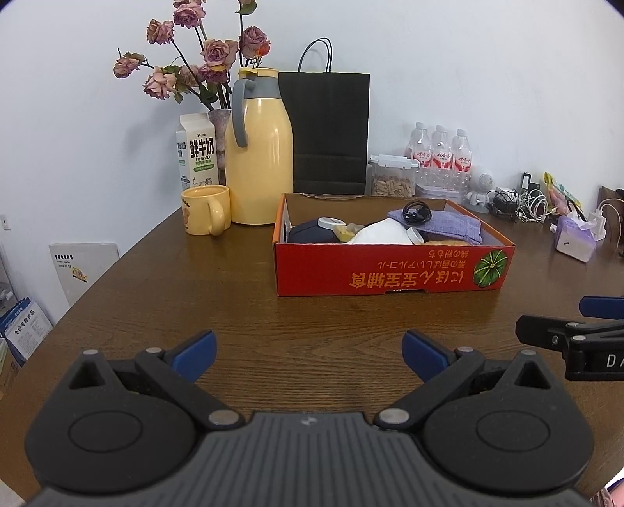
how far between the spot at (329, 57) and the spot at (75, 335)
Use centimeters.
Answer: About 78.5 centimeters
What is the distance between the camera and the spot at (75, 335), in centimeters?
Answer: About 25.8 centimeters
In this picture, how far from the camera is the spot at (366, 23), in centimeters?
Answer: About 57.4 centimeters
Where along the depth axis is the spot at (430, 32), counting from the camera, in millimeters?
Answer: About 570 millimeters
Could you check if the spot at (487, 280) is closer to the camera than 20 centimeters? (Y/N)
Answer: N
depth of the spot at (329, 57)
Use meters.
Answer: About 0.617 meters
